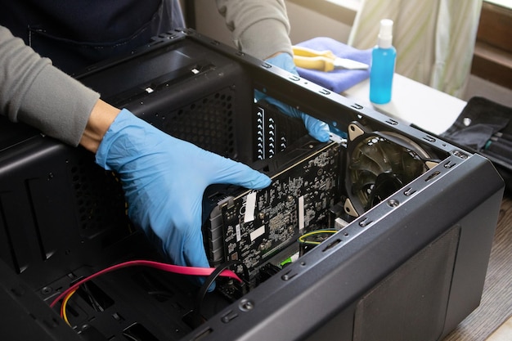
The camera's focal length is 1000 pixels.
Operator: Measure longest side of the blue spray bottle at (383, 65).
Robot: 5.1 in
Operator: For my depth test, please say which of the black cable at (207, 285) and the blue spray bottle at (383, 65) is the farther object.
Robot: the blue spray bottle
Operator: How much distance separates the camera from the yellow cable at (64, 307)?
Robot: 42.6 in
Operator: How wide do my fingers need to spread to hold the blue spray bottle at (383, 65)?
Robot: 1.4 in
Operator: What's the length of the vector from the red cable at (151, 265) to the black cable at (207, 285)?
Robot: 5.0 in
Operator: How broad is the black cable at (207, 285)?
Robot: 0.3 in
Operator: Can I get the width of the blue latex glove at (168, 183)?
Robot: 4.4 in
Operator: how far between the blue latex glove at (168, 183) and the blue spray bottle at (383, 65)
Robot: 22.0 in
